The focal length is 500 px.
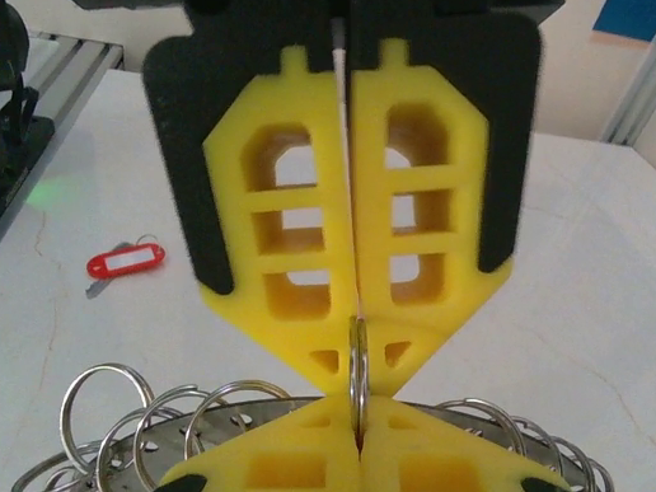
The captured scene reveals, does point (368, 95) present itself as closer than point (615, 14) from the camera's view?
Yes

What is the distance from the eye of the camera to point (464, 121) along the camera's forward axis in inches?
2.73

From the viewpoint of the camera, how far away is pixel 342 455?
0.228 ft

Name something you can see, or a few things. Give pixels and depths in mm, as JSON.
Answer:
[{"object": "red-tagged key", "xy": [126, 261], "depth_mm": 336}]

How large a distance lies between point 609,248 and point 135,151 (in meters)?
0.455

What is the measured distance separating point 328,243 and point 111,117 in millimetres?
475

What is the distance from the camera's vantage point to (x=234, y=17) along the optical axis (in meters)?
0.064

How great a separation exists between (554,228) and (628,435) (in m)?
0.228

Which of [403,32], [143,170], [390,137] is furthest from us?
[143,170]

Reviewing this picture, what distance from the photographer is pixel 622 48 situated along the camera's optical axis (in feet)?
2.228

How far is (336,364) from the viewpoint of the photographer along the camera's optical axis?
0.092 metres

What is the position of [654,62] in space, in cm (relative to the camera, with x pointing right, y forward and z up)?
(46.7, 68.3, 26.2)

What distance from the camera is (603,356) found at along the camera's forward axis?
14.01 inches

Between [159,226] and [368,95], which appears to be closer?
[368,95]

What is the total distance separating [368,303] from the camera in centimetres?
8.4

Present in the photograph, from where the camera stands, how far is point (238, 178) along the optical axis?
73 mm

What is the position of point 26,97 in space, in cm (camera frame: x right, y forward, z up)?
(-23.7, 40.1, 11.7)

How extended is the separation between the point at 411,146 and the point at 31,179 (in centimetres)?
39.2
